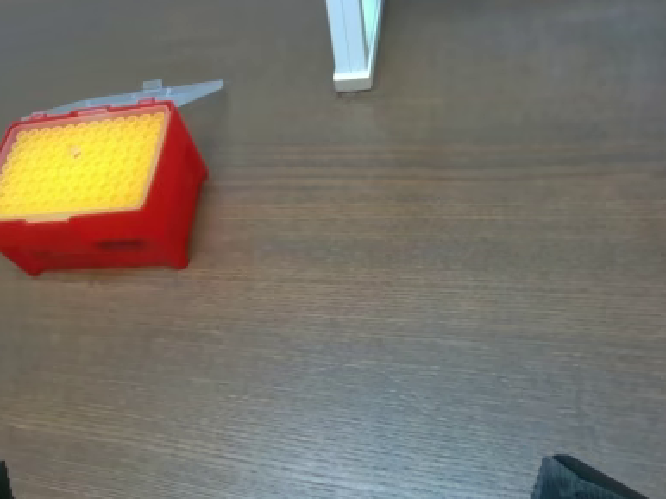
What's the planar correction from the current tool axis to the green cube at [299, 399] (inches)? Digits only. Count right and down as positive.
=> no green cube in view
Give a pixel on the white stand leg, and its distance along the optical axis in inches.
=> [352, 28], 14.1 inches
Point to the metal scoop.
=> not found
